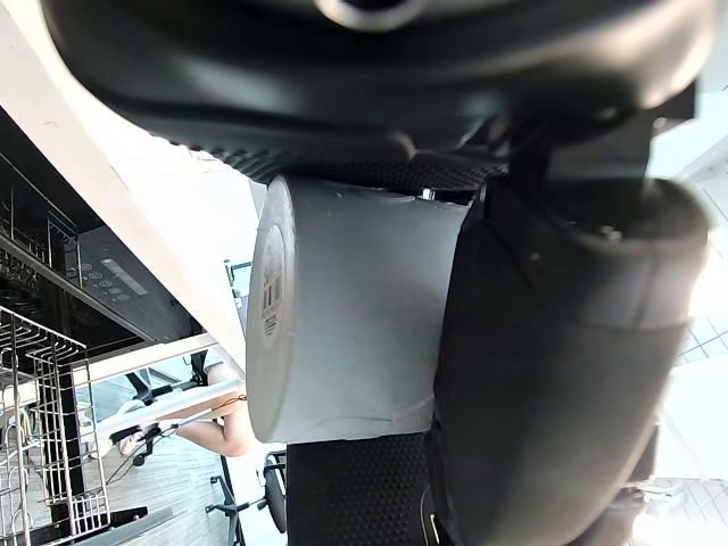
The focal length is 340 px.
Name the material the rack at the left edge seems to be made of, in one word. Metal
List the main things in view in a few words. black gripper, white cylindrical object, wire rack, floor
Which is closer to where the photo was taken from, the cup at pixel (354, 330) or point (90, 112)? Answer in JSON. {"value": "cup at pixel (354, 330)"}
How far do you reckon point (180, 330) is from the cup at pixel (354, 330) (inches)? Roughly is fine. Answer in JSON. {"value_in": 31}
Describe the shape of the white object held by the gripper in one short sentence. It is roughly cylindrical with a flat round end.
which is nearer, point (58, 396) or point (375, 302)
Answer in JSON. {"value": "point (375, 302)"}
